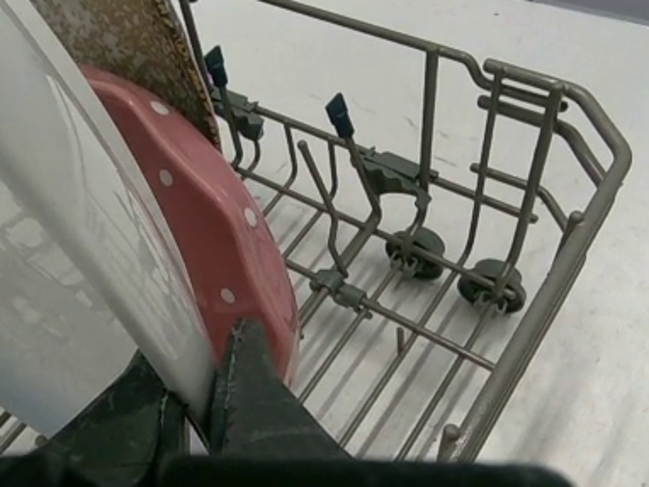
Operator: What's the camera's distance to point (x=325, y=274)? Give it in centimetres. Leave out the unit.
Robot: 36.1
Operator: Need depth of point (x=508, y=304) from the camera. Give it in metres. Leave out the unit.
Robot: 0.370
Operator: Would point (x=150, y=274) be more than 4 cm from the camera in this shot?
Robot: Yes.
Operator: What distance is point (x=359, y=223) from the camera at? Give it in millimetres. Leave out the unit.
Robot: 386
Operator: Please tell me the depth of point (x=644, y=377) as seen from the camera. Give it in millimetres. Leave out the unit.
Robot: 354
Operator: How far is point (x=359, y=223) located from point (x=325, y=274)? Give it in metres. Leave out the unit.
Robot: 0.042
